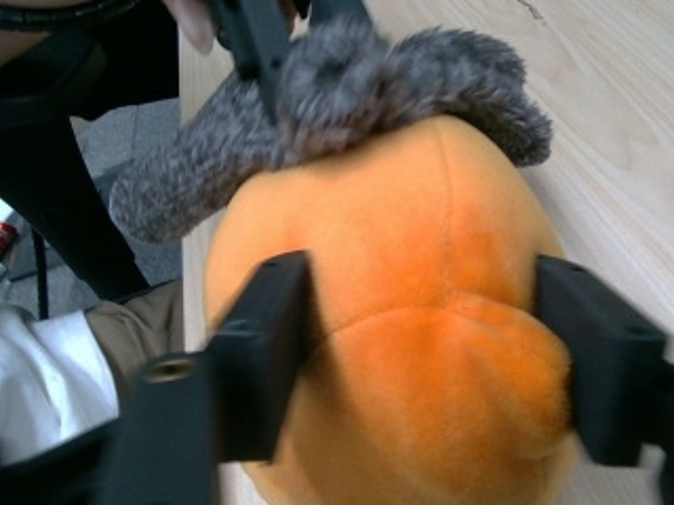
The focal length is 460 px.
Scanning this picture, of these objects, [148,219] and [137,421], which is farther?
[148,219]

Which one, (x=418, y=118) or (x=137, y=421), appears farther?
(x=418, y=118)

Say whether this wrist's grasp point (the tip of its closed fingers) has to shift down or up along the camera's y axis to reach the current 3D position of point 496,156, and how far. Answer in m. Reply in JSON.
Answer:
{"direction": "up", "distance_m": 0.029}

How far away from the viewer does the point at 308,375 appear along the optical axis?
87 mm

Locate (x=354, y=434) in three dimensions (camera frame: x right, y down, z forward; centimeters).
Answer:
(0.3, 3.2, 8.0)

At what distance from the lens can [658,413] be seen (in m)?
0.067

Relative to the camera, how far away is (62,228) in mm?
440

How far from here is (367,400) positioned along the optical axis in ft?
0.258

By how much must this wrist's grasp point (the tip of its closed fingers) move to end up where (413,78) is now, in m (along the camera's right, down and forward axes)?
(0.003, -0.053, 0.009)

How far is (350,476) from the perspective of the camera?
81mm

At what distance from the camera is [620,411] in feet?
0.222

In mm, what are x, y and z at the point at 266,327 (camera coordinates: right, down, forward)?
(-10, 11, 70)

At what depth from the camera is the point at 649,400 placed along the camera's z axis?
0.219 feet

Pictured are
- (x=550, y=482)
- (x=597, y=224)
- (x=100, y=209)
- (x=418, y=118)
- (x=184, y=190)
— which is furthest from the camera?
(x=100, y=209)

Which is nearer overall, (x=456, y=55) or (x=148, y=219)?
(x=456, y=55)

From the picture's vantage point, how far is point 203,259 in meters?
0.257

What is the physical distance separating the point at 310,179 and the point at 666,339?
3.38 inches

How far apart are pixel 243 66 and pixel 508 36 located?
24.9 cm

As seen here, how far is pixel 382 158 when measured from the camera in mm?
117

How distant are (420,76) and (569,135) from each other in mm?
161

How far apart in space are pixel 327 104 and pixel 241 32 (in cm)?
4.0

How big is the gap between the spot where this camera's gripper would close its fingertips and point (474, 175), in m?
0.030

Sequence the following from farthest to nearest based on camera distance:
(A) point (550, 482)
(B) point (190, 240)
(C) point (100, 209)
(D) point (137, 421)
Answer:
(C) point (100, 209)
(B) point (190, 240)
(A) point (550, 482)
(D) point (137, 421)

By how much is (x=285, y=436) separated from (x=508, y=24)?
1.072 feet

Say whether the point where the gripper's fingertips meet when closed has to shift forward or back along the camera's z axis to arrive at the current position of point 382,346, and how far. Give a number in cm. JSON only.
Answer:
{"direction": "back", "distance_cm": 3.1}

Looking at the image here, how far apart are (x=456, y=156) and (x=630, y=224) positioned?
13.9 cm

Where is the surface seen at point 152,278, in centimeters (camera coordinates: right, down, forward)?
(-45.2, 6.5, 116.9)
